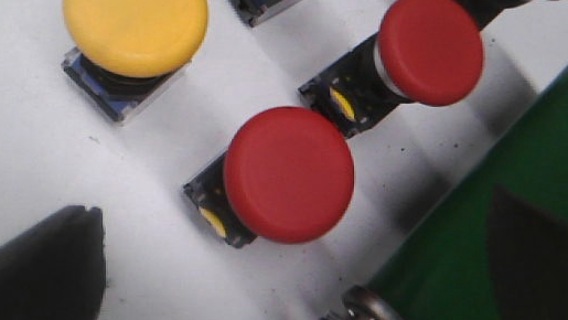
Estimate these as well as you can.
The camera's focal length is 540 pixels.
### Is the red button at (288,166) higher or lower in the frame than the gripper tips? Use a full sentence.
The red button at (288,166) is higher in the frame.

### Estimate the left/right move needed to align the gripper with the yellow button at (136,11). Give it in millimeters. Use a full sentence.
The left-right offset of the yellow button at (136,11) with respect to the end effector is 42 mm left.

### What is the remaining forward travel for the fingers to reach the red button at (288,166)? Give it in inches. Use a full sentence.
In the pointing direction, the distance still to close between the jaws and the red button at (288,166) is 1.7 in.

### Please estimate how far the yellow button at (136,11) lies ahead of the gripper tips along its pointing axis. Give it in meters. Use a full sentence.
The approach-axis offset between the TCP and the yellow button at (136,11) is 0.051 m.

